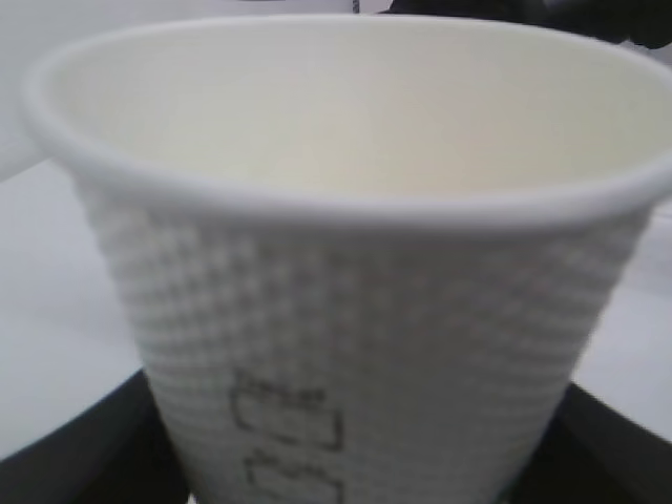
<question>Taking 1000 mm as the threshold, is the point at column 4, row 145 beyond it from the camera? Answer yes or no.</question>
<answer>no</answer>
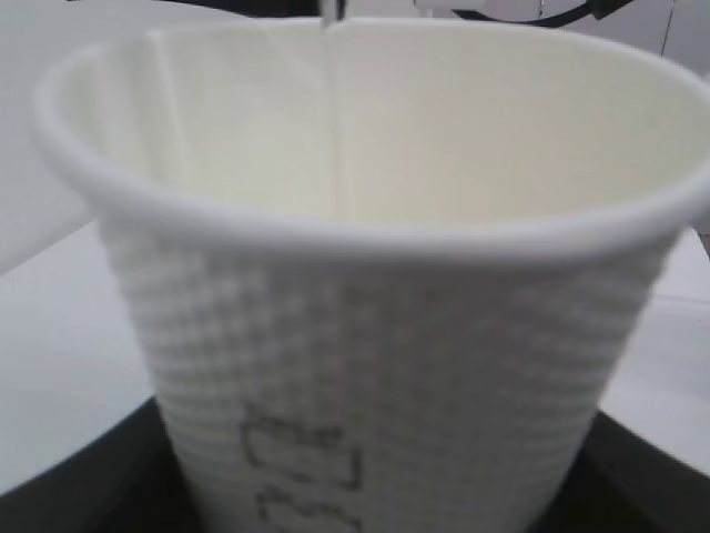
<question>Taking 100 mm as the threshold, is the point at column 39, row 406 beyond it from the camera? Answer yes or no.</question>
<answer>yes</answer>
